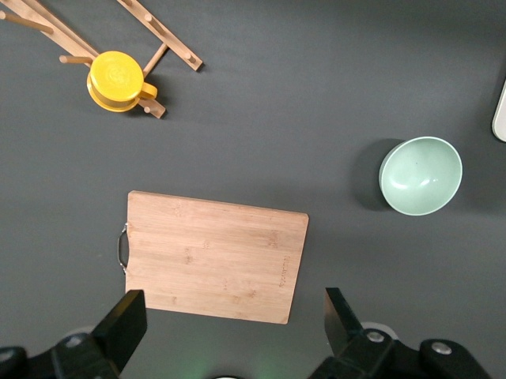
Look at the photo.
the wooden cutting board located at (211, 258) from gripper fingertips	434mm
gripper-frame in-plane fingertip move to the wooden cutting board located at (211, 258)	left by 75mm; down by 101mm
